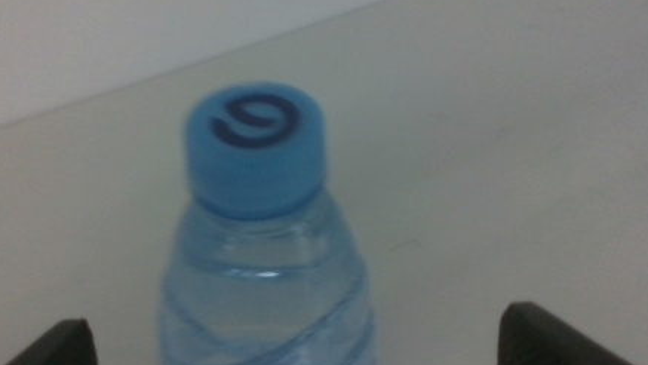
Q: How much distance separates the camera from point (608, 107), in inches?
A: Around 16.9 inches.
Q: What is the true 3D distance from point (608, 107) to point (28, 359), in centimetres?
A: I'd say 40.5 centimetres.
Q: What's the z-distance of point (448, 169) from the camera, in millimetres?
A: About 388 millimetres from the camera.
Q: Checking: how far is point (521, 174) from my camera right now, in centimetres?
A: 38.4 centimetres from the camera.
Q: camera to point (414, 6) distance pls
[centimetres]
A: I'd say 53.7 centimetres.
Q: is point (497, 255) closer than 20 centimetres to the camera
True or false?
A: False.
